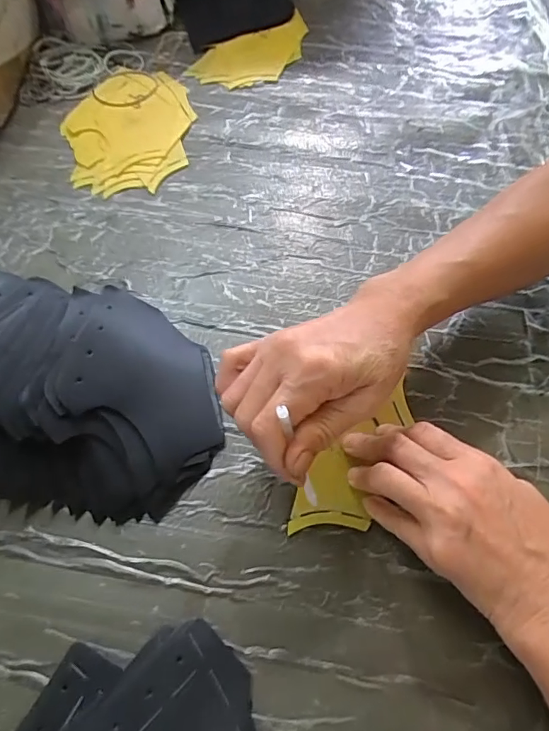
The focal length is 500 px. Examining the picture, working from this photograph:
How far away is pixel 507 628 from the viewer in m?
0.25

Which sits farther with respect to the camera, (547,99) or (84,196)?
(547,99)

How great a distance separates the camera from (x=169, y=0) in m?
0.54

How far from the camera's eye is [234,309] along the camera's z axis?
1.304 ft

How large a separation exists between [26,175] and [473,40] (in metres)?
0.48

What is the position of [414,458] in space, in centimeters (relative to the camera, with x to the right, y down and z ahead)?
(8.1, 5.4, 28.5)

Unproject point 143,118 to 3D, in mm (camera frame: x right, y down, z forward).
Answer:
(-126, -238, 485)

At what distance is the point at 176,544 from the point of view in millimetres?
314

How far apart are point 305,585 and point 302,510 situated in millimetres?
45

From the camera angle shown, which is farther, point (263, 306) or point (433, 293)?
point (263, 306)

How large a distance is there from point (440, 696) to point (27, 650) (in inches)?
9.35

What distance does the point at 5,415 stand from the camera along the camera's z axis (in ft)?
1.00

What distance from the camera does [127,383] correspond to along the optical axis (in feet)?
1.09

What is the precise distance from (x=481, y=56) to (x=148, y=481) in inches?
21.60

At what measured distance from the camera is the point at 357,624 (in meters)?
0.29

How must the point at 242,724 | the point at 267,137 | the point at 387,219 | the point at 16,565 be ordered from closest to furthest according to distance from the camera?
1. the point at 242,724
2. the point at 16,565
3. the point at 387,219
4. the point at 267,137

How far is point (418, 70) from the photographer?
20.73 inches

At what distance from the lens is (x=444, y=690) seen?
0.28 meters

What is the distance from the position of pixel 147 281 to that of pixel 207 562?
0.23m

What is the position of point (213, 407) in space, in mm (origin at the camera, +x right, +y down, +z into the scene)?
(-42, 29, 347)

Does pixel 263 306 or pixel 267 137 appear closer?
pixel 263 306

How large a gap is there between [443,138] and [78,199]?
0.34 m

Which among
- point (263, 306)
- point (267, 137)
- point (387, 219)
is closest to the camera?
point (263, 306)
